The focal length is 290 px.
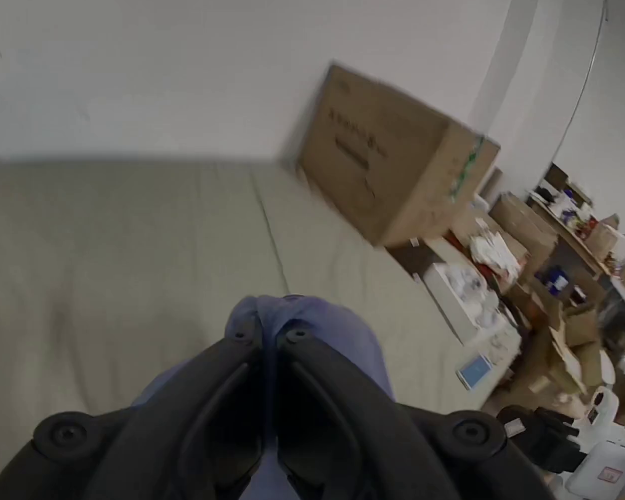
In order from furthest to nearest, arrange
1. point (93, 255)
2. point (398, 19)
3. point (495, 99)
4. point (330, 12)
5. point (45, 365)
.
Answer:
point (495, 99) → point (398, 19) → point (330, 12) → point (93, 255) → point (45, 365)

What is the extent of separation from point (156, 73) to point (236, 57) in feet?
0.93

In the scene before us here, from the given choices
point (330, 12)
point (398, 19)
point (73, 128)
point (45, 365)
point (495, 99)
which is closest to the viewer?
point (45, 365)

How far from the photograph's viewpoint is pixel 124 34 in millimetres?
542

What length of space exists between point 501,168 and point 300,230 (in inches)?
103.19

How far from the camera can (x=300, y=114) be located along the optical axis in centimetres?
111.3

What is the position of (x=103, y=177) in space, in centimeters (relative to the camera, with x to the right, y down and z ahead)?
(-63.5, -20.4, 69.0)

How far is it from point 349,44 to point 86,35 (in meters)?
0.99

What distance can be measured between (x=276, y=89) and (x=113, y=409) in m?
1.10

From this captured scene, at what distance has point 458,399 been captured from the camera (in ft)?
2.05

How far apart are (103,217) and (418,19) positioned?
1550 mm

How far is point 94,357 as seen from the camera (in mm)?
370

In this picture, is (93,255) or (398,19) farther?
(398,19)

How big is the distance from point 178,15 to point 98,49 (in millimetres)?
275

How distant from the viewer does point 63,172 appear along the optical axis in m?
0.62

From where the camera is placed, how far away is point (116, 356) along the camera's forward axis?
39.4 centimetres

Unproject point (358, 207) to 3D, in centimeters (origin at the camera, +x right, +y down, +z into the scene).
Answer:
(17.0, -15.1, 102.5)

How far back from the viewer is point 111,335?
41.5 centimetres

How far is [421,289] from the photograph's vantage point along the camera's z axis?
90.6 cm

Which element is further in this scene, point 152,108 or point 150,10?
point 152,108

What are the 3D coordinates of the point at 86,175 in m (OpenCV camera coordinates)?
(-0.686, -0.205, 0.659)

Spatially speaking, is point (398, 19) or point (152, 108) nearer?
point (152, 108)

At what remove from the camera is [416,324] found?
772 mm
